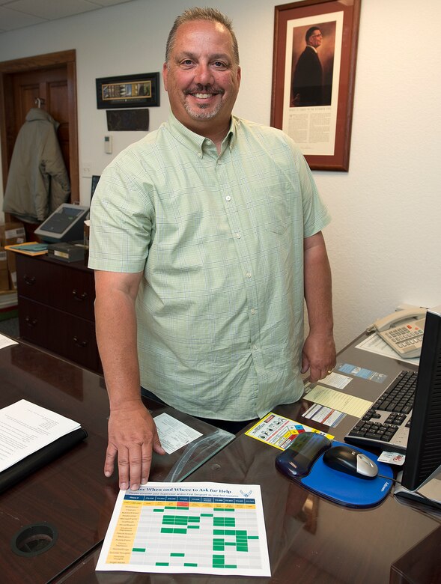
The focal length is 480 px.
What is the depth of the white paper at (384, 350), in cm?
188.6
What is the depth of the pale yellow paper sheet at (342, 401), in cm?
136.8
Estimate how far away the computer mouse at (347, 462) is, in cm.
98.6
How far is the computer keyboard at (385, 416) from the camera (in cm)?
116.8
